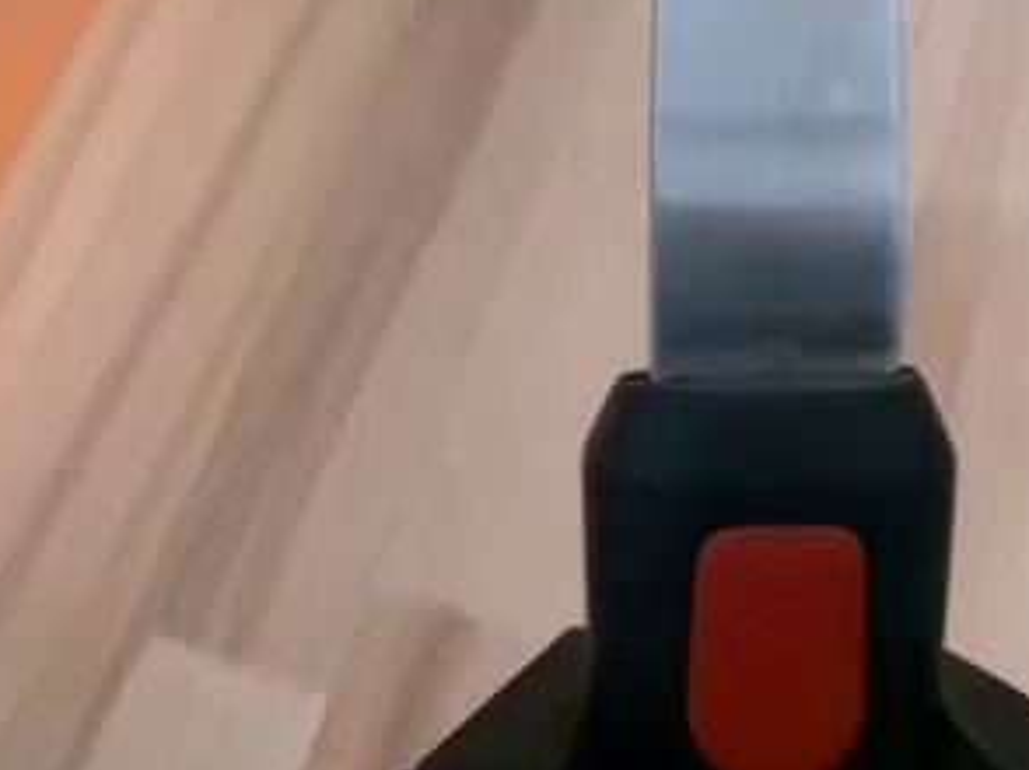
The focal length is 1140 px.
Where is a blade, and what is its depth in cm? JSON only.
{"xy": [778, 239], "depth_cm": 7.8}
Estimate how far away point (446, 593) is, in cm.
24.8
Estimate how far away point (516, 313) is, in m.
0.267
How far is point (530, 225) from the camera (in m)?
0.273
